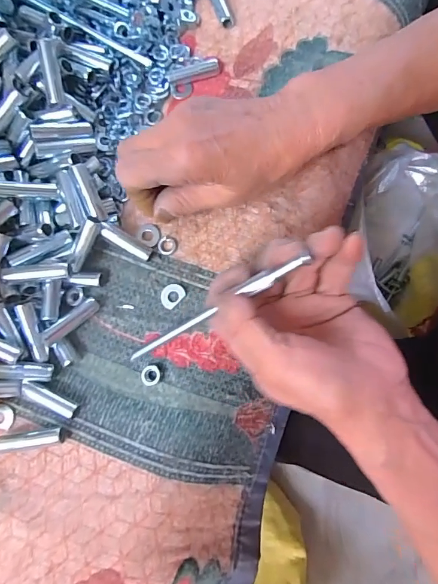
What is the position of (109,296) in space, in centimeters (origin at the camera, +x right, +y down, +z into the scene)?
(-7.8, 0.2, 31.1)

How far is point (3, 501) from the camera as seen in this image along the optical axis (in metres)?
0.282

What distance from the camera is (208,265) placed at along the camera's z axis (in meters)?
0.304

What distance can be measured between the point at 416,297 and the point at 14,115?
56.9 cm

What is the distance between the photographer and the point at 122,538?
0.275 metres

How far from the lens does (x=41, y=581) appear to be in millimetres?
273

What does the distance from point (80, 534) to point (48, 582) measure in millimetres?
33

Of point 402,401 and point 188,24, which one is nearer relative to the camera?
point 402,401

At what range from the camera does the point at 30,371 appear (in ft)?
0.951

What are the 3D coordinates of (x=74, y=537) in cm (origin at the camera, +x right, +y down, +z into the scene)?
(-8.9, 15.3, 27.3)

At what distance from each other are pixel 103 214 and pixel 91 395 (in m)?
0.128

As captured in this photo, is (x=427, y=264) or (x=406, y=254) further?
(x=406, y=254)

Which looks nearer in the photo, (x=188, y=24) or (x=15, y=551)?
(x=15, y=551)

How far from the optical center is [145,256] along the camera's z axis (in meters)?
0.305

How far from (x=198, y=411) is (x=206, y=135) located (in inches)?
7.20

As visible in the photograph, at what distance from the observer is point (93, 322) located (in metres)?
0.306

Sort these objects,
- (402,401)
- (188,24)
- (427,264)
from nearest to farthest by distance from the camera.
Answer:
(402,401) < (188,24) < (427,264)

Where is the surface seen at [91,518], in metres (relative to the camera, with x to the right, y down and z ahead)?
(-0.079, 0.143, 0.276)

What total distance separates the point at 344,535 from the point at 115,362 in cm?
62.5

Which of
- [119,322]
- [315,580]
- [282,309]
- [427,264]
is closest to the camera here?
[282,309]

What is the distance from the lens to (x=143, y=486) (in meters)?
0.278

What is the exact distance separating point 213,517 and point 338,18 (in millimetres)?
399

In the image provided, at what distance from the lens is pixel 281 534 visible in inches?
25.60
